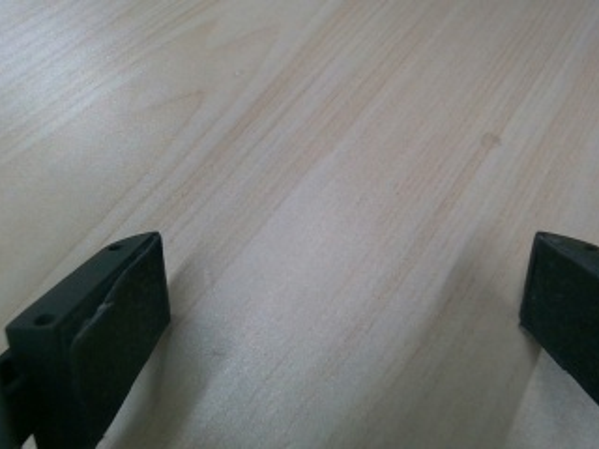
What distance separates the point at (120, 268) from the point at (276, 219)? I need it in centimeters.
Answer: My estimate is 4.8 centimeters.
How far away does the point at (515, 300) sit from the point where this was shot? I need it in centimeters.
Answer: Looks like 10.2 centimeters.
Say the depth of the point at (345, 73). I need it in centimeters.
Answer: Depth: 14.0 centimeters.
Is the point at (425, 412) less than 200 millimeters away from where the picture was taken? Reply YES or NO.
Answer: YES
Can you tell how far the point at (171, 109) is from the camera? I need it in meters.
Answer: Around 0.133 meters.
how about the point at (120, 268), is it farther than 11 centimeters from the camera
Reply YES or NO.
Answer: NO
